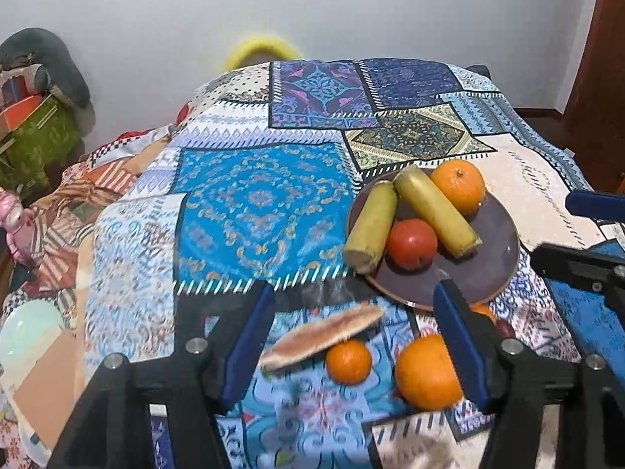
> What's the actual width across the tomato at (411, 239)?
0.049 meters
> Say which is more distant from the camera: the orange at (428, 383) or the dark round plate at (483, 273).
the dark round plate
